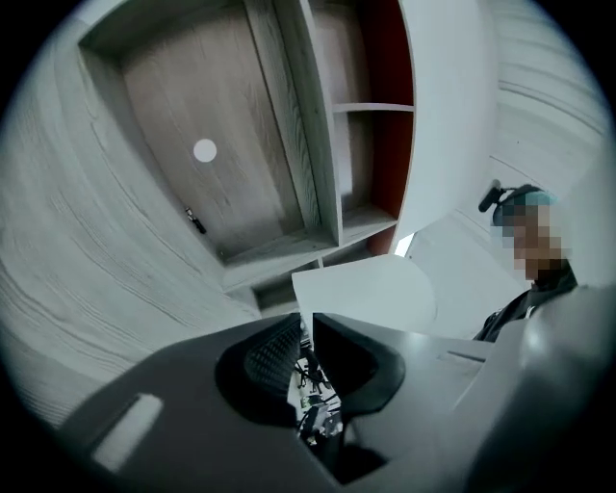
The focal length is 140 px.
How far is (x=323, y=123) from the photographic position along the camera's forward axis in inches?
8.43

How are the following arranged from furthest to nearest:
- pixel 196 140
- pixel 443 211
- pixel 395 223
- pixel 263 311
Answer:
pixel 443 211
pixel 263 311
pixel 395 223
pixel 196 140

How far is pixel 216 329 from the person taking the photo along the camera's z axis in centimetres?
25.7

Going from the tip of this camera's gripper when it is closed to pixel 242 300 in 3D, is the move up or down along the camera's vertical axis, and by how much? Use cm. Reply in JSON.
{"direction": "down", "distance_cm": 13.6}

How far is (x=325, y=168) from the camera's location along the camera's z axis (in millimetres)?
286

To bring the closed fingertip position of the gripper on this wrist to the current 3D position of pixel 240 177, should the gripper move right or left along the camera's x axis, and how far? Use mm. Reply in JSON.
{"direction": "left", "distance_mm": 171}

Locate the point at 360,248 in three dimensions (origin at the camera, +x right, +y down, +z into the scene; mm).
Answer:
(248, 25, 674)

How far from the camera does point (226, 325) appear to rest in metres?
0.302

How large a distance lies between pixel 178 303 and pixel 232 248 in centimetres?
25.9

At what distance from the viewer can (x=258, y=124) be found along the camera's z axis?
0.832 feet

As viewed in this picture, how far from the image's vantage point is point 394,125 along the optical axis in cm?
28.4

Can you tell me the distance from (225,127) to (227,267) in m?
0.380

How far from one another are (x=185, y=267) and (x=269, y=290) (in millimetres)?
403

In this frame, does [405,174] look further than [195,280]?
Yes

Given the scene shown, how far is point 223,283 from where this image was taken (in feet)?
1.230

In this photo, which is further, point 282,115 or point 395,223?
point 395,223

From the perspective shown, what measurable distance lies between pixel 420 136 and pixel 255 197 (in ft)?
2.041

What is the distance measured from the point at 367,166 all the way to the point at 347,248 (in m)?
0.350

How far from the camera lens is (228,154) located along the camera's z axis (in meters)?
0.265

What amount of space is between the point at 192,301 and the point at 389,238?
23.90 inches

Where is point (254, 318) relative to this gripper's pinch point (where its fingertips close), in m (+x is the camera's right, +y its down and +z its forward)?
(-0.202, 0.216, 0.362)

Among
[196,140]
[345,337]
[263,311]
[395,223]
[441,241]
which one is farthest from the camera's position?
[441,241]

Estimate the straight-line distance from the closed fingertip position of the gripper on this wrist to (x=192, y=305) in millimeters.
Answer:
263

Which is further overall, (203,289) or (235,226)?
(235,226)

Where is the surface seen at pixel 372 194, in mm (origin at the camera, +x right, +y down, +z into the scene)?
(233, -180, 487)

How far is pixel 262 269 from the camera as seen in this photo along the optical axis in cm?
39.5

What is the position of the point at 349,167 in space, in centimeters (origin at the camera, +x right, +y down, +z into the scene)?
(12.2, -22.6, 39.2)
